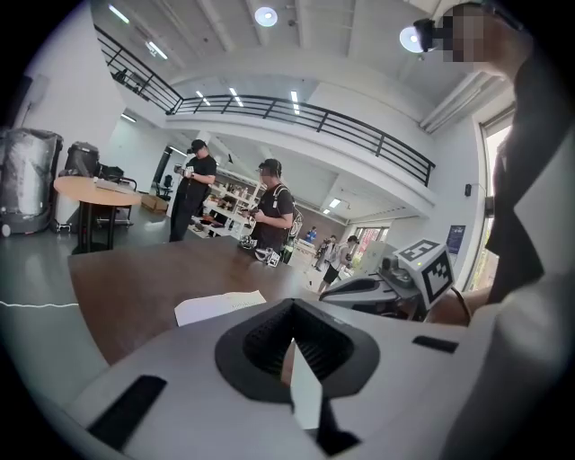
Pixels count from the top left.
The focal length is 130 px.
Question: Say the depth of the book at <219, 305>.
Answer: 40 cm

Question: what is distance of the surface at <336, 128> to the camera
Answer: 232 cm

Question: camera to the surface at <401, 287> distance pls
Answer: 15 cm

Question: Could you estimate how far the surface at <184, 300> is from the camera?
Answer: 37 cm

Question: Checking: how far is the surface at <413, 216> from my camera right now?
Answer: 243 cm

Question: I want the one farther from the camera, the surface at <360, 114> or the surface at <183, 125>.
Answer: the surface at <183, 125>

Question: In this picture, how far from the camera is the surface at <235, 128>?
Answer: 240 cm

